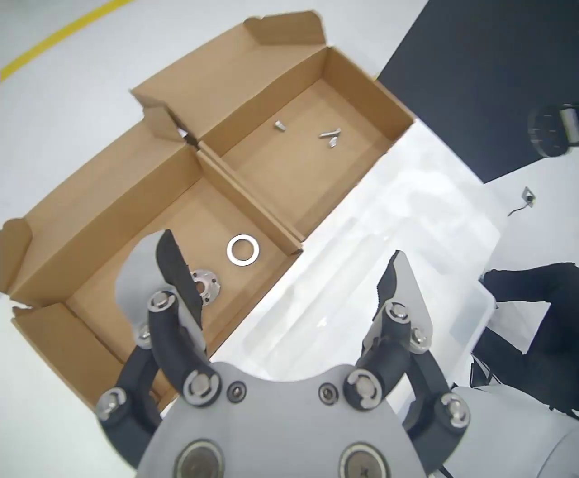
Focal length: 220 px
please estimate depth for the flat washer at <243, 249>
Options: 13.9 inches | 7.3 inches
13.9 inches

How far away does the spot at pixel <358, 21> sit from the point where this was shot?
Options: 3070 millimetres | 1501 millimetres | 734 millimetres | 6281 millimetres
1501 millimetres

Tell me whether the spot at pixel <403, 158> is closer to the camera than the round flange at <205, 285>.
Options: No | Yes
No

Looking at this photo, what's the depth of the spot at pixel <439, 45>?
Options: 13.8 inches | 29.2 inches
29.2 inches

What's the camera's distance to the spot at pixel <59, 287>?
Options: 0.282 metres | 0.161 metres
0.282 metres

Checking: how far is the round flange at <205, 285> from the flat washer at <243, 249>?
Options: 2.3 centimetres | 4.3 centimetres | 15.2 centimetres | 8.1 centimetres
8.1 centimetres

